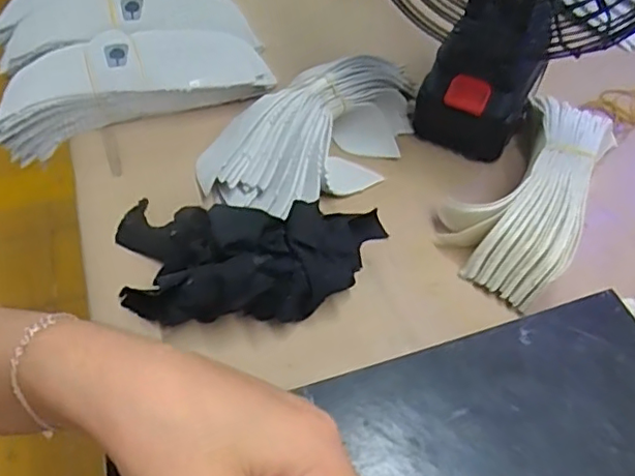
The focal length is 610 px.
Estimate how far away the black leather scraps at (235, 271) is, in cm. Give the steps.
Endpoints: (115, 235), (386, 237)
Real size ≈ 17.1 cm
Apparent size = √((386 − 115)² + (237 − 235)²) = 271 px
Depth = focal length × real size / apparent size = 610 × 17.1 / 271 = 38.5 cm
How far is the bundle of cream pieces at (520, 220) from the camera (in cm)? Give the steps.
Endpoints: (609, 117), (466, 280)
Real size ≈ 15.4 cm
Apparent size = √((609 − 466)² + (280 − 117)²) = 217 px
Depth = focal length × real size / apparent size = 610 × 15.4 / 217 = 43.3 cm
